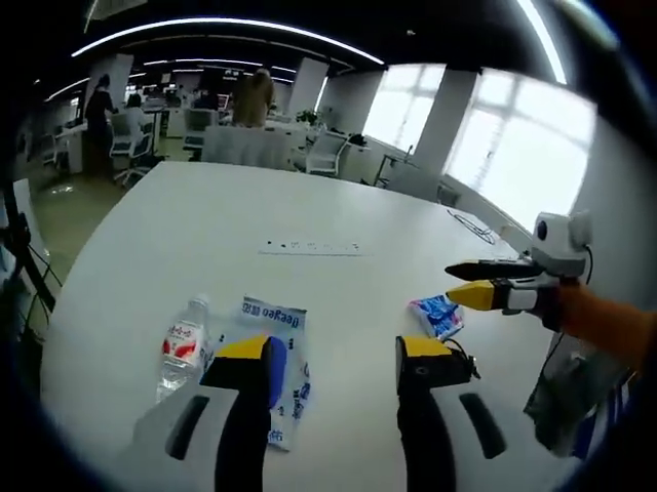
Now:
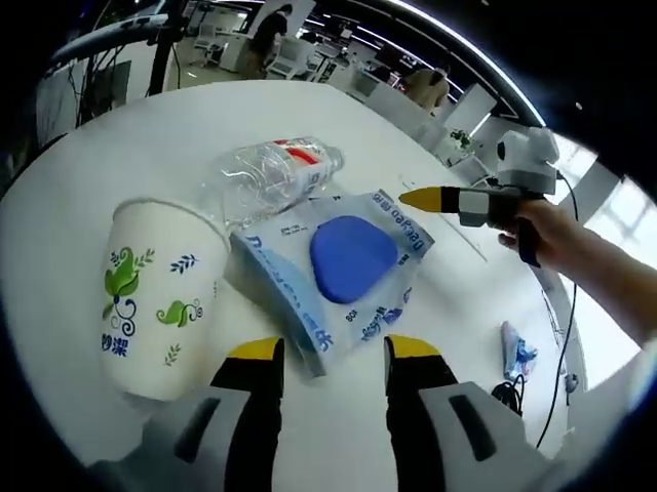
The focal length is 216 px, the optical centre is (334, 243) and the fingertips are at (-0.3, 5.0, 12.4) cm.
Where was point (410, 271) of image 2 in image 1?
[299, 349]
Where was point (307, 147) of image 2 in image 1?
[183, 337]
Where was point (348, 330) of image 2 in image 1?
[286, 420]
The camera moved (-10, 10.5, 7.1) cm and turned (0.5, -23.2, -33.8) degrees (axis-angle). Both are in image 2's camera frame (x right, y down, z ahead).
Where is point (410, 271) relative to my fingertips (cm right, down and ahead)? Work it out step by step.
Same point in image 1: (299, 349)
Lens distortion: too large to triangulate
Depth ≈ 22.8 cm
Right of the camera ≈ 8.3 cm
Down from the camera ≈ 3.1 cm
From the fingertips = (right, down, depth) - fingertips = (8.3, 3.1, 22.8) - (-0.3, 5.0, 12.4) = (8.6, -1.9, 10.4) cm
Between the fingers? no
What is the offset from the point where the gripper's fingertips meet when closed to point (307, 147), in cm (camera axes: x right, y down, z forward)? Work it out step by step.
Same point in image 1: (183, 337)
Lens distortion: significant, but it mostly cancels in the depth
Corrected for the turn = (183, 337) rotated by (-0.5, 23.2, 33.8) degrees = (265, 262)
Shift in y = 262 - 147 = 115 px
Pixels from centre = 262 - 243 = 19 px
Depth = (focal length · move down - pixels from centre · move ahead) / shift = (216 · 10.5 - 19 · 7.1) / 115 = (2268 - 134.9) / 115 = 2133.1 / 115 = 18.5 cm
Right of the camera ≈ -2.5 cm
Down from the camera ≈ -9.0 cm
From the fingertips = (right, down, depth) - fingertips = (-2.5, -9.0, 18.5) - (-0.3, 5.0, 12.4) = (-2.2, -14.0, 6.1) cm
Between the fingers? no
